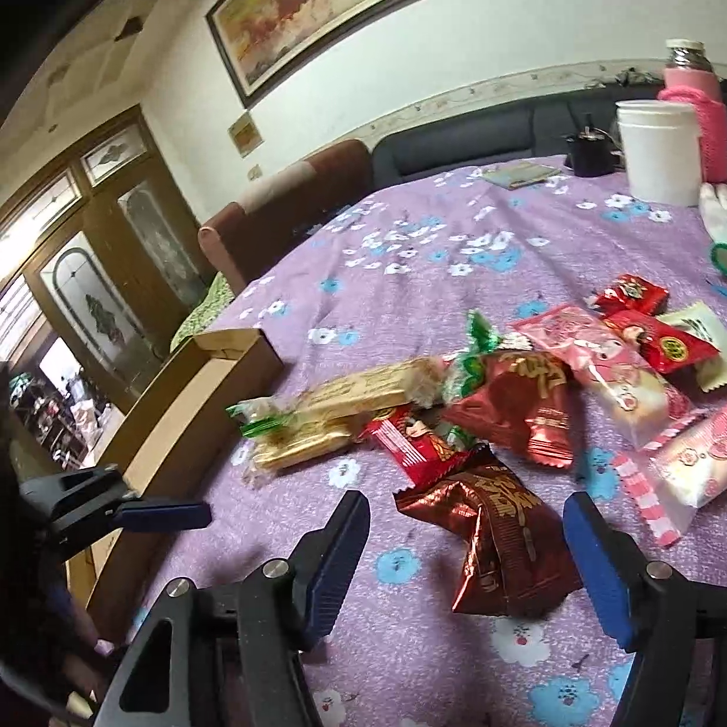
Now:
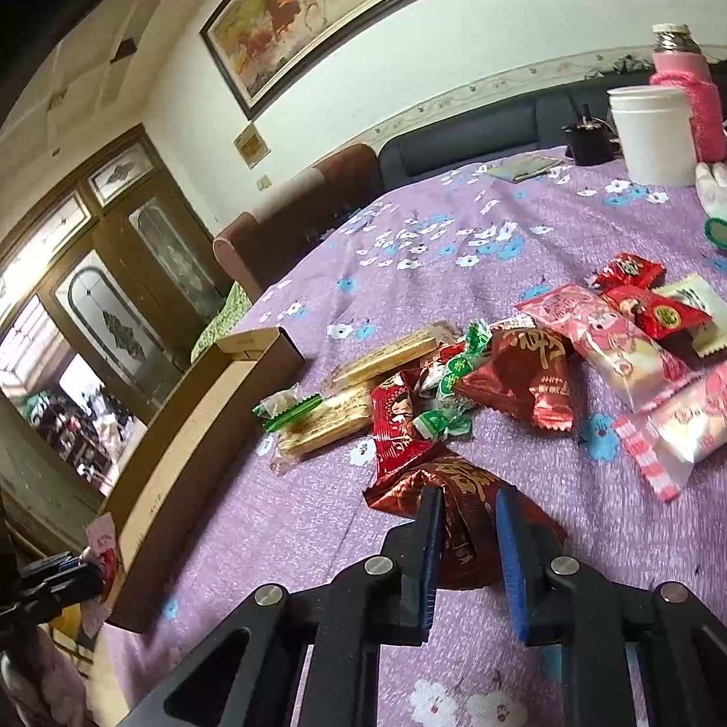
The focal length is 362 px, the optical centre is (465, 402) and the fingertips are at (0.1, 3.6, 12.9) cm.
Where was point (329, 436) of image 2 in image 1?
[307, 452]
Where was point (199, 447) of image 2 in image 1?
[177, 444]
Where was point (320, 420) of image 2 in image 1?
[299, 434]
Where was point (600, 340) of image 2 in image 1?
[604, 371]
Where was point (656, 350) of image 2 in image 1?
[661, 384]
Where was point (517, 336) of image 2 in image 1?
[515, 360]
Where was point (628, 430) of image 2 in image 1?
[629, 469]
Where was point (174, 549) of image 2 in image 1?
[145, 558]
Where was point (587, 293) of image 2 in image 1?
[588, 316]
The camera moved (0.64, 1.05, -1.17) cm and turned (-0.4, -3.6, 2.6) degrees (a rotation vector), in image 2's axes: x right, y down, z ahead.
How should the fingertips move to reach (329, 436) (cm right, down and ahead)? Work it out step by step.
Match in image 1: (307, 452)
Lens distortion: too large to triangulate
Depth by eye ≈ 20.5 cm
Right of the camera ≈ -8.1 cm
Down from the camera ≈ 2.0 cm
Offset = (right, down, depth) - fingertips = (-8.1, 2.0, 20.5) - (0.1, 3.6, 12.9) = (-8.2, -1.6, 7.6) cm
Is that point where the fingertips would close? no
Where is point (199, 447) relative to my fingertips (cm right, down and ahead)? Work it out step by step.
Match in image 1: (177, 444)
Lens distortion: too large to triangulate
Depth by eye ≈ 21.6 cm
Right of the camera ≈ -19.9 cm
Down from the camera ≈ 3.4 cm
Offset = (right, down, depth) - fingertips = (-19.9, 3.4, 21.6) - (0.1, 3.6, 12.9) = (-20.0, -0.2, 8.7) cm
Is that point where the fingertips would close? no
